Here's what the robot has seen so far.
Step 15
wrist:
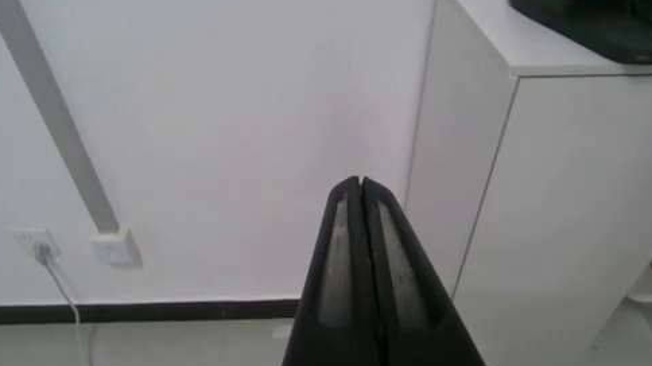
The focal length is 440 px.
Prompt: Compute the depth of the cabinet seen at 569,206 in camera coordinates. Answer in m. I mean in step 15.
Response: Somewhere near 0.550 metres.

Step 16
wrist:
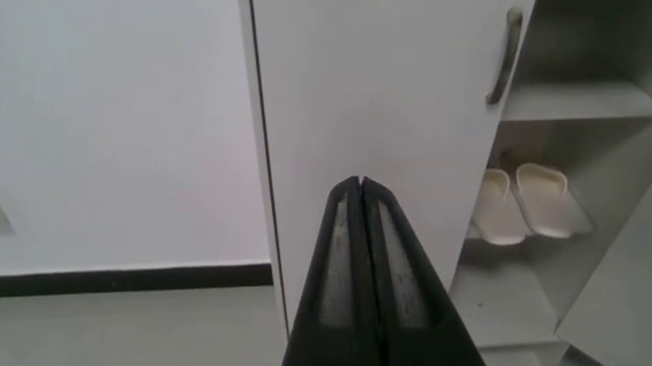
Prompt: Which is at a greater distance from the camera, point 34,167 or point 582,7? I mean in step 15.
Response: It's point 34,167.

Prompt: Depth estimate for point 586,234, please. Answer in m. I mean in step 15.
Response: Roughly 0.586 metres from the viewpoint.

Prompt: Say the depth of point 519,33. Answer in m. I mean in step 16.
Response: Around 0.452 metres.

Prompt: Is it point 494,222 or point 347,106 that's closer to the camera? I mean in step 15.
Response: That's point 494,222.

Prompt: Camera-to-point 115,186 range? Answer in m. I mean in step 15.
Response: Looks like 0.904 metres.

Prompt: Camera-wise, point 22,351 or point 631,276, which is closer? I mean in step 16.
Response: Point 631,276, it seems.

